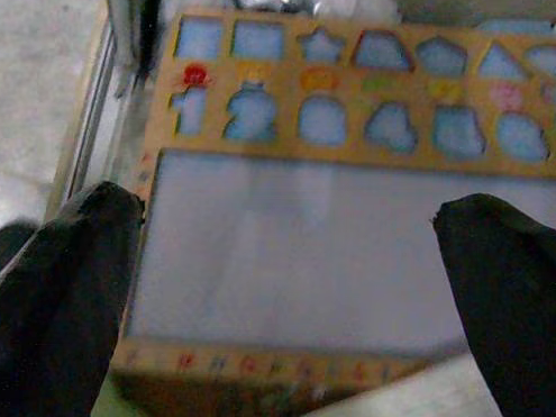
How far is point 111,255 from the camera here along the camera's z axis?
8.1cm

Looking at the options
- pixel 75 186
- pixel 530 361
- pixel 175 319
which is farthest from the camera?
pixel 75 186

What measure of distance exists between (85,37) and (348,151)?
488mm

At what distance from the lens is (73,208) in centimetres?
8.1

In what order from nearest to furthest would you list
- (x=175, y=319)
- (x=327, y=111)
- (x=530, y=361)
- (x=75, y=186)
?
(x=530, y=361) < (x=175, y=319) < (x=327, y=111) < (x=75, y=186)

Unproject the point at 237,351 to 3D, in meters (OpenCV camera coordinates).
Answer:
(-0.019, 0.065, 0.211)

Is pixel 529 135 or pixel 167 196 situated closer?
pixel 167 196

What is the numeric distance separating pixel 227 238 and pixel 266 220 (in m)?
0.02

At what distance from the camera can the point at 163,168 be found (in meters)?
0.24

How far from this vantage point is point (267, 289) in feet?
0.72

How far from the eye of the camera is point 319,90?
264 mm

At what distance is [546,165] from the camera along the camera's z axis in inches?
10.45

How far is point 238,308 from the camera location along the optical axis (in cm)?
21.7

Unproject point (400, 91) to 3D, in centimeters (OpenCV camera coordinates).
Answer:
(7.1, -6.8, 26.7)

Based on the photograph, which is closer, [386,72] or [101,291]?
[101,291]

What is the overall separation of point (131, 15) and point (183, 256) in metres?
0.22

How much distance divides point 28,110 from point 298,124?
49.0cm

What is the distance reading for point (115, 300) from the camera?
84 mm

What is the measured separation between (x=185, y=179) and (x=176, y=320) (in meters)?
0.07

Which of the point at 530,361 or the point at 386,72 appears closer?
the point at 530,361

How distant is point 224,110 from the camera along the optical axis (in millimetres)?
255

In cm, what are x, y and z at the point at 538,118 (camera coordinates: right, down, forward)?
(15.1, -5.3, 27.2)

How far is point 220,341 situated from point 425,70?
0.633ft
